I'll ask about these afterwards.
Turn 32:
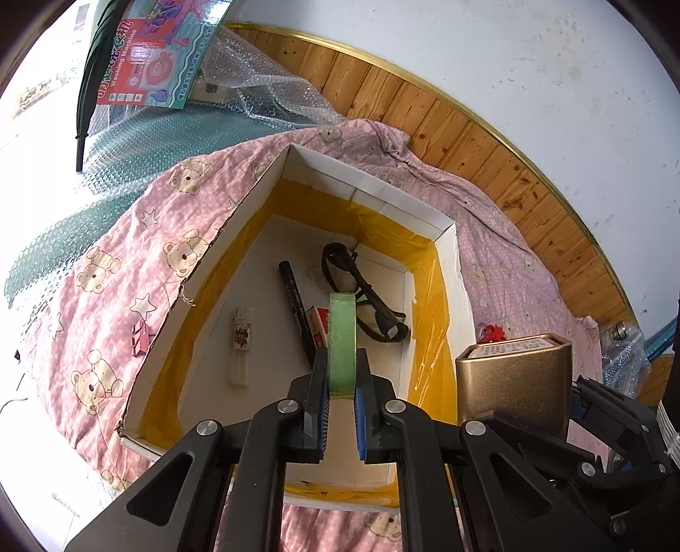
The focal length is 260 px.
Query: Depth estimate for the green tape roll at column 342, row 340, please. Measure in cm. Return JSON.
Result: {"estimate_cm": 9.4}
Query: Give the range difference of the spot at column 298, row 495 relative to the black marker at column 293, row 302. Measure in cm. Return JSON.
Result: {"estimate_cm": -17.8}
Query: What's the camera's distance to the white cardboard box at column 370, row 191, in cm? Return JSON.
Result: {"estimate_cm": 28.6}
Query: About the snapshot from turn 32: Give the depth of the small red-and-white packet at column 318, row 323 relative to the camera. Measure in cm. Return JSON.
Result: {"estimate_cm": 26.1}
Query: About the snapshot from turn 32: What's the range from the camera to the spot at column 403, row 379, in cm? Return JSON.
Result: {"estimate_cm": 28.4}
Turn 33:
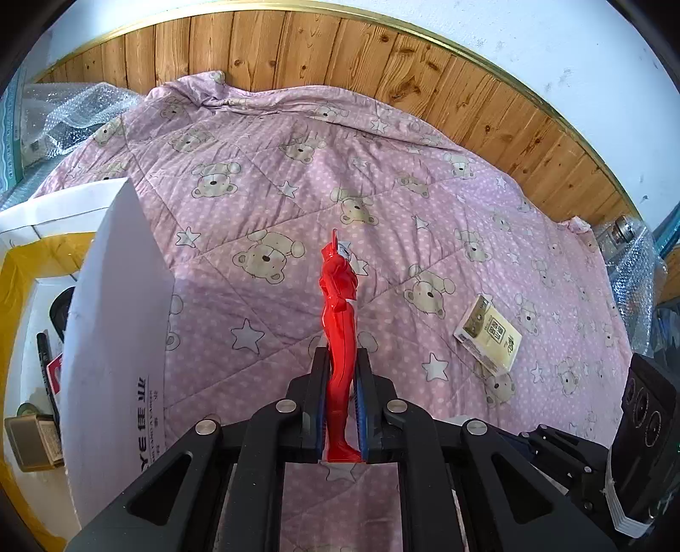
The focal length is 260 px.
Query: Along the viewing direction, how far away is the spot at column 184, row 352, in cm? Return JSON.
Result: {"estimate_cm": 18.1}
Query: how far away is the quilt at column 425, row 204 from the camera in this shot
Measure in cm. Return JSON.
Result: {"estimate_cm": 34.3}
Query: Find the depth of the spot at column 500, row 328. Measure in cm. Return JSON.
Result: {"estimate_cm": 23.7}
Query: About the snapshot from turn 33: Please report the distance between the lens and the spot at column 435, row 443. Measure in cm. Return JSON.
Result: {"estimate_cm": 6.0}
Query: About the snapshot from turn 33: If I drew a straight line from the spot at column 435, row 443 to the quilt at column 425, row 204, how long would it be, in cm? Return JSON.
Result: {"estimate_cm": 33.9}
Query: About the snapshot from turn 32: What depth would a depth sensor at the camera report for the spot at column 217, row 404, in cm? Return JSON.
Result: {"estimate_cm": 20.4}
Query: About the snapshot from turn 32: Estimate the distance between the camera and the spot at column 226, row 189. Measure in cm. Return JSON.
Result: {"estimate_cm": 32.7}
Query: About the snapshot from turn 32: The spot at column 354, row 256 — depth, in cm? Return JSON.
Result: {"estimate_cm": 35.6}
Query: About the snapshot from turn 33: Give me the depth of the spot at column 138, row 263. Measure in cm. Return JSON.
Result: {"estimate_cm": 13.2}
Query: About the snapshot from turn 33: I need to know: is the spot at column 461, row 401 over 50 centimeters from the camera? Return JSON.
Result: {"estimate": false}
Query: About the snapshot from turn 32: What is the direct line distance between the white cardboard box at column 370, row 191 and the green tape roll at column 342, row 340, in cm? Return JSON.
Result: {"estimate_cm": 23.5}
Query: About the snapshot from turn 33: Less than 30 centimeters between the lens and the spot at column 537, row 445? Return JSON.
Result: {"estimate": true}
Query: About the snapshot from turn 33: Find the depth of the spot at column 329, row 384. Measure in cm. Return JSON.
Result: {"estimate_cm": 9.8}
